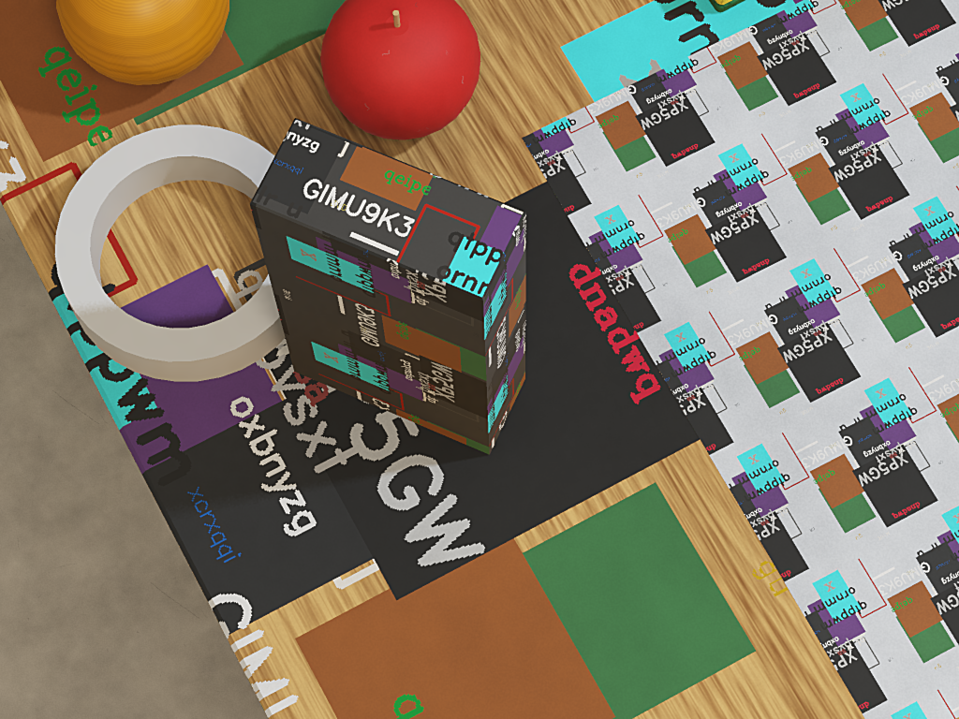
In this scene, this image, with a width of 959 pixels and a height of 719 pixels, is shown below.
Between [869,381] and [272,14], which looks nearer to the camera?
[869,381]

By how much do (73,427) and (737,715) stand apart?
1134 millimetres

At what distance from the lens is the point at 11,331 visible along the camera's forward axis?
1.993 metres

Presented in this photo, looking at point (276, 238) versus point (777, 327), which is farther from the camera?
point (777, 327)

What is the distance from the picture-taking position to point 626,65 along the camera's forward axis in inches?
39.97

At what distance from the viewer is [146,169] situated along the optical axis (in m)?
0.981

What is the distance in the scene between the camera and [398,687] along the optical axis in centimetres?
92.5

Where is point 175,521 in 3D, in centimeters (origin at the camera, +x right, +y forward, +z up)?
(-12.1, 94.9, -6.5)

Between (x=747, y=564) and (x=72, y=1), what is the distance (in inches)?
13.99

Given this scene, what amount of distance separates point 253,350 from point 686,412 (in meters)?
0.177

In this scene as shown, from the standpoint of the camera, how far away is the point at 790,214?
0.990 m

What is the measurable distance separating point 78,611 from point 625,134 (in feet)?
3.373

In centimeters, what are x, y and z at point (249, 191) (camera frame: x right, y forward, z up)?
(-9.6, 99.0, 7.0)

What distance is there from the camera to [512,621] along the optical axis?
0.933 m

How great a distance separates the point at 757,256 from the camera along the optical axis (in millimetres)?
984

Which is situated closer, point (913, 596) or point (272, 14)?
point (913, 596)

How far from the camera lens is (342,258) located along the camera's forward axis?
2.688 feet

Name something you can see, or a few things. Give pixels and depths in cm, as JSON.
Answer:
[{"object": "box", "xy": [395, 283], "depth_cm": 81.8}]
